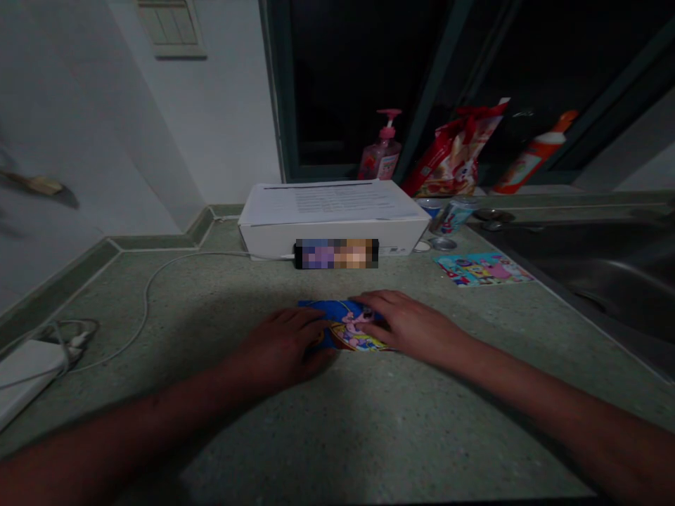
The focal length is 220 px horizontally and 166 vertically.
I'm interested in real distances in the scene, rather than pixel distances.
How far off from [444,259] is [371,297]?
24.7 centimetres

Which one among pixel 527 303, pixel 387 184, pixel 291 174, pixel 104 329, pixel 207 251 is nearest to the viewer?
pixel 104 329

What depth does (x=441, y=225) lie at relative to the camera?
22.27 inches

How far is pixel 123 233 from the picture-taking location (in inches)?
16.52

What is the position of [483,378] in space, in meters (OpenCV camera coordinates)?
(0.143, 0.166, 0.243)

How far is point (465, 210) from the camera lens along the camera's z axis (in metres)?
0.52

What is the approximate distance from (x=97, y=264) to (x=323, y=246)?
18.96 inches

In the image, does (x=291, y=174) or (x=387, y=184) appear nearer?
(x=387, y=184)

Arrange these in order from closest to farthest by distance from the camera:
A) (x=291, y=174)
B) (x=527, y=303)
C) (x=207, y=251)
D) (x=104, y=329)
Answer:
(x=104, y=329) → (x=527, y=303) → (x=207, y=251) → (x=291, y=174)

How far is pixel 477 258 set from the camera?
51.4 centimetres

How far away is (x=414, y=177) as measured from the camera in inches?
25.50

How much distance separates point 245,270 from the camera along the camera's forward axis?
42.4cm

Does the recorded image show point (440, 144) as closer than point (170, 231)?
No

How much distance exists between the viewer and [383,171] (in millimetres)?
579

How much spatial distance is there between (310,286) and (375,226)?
0.19 metres

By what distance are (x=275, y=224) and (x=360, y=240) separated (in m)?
0.16

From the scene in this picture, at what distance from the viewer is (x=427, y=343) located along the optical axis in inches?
10.47

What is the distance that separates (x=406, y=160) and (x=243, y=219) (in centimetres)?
56.3

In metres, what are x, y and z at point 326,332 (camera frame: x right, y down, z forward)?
(-0.019, 0.159, 0.332)

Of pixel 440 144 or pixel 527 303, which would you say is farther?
pixel 440 144

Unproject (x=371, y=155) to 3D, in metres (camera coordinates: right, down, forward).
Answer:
(0.079, -0.316, 0.551)

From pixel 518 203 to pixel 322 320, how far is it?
28.46 inches

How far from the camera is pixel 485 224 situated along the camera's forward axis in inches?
24.14
